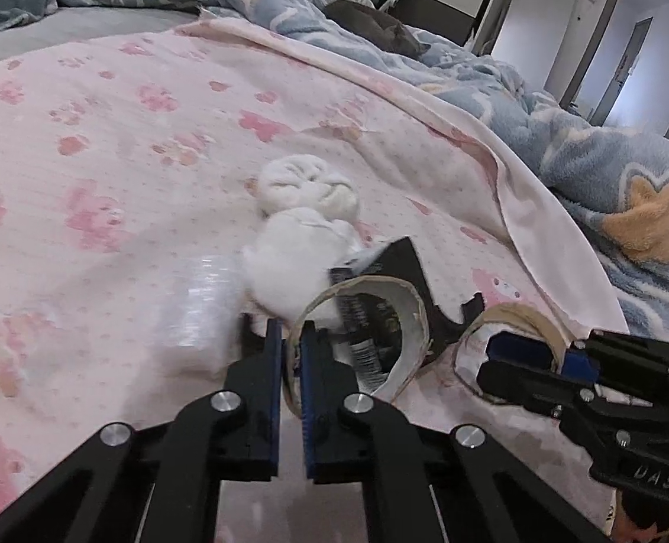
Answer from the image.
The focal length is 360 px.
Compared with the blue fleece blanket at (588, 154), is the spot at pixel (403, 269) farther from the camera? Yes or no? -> No
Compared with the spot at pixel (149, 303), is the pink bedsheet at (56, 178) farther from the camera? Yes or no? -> Yes
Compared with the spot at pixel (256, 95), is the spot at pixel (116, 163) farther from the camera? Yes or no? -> No
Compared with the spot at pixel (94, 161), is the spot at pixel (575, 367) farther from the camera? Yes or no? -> No
